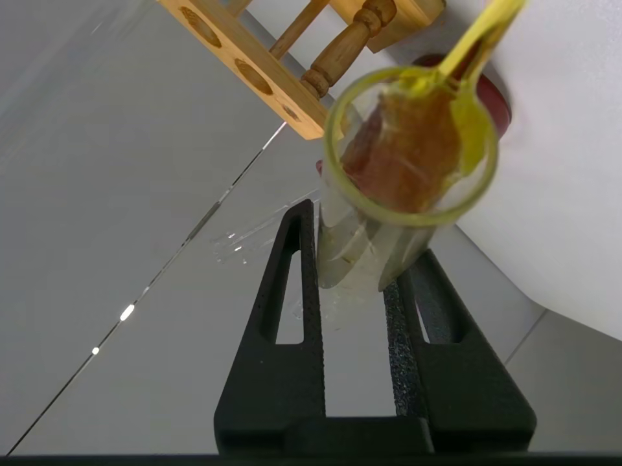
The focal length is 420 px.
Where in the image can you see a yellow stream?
[481,29]

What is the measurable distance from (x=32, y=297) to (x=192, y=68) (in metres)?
0.26

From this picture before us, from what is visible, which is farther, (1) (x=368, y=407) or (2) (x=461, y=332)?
(1) (x=368, y=407)

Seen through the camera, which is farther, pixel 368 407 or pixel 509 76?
pixel 368 407

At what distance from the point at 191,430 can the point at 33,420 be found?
5.95 inches

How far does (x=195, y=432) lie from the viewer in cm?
45.1

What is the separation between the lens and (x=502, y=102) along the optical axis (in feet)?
0.74

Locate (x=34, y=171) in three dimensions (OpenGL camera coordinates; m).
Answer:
(-0.238, 0.053, -0.358)

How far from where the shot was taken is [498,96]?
0.736 feet

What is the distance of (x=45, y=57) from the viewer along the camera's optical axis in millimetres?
342

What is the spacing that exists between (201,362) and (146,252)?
0.13m

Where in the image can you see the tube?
(355, 249)

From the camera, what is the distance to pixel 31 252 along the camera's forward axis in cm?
37.2

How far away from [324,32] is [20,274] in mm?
336

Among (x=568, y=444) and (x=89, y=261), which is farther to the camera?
(x=568, y=444)

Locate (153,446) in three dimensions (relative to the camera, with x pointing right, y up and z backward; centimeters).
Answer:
(-16.6, -22.6, -44.2)

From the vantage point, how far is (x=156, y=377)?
0.43 m

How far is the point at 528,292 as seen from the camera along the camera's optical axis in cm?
51.8

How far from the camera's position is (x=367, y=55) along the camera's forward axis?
29.3cm
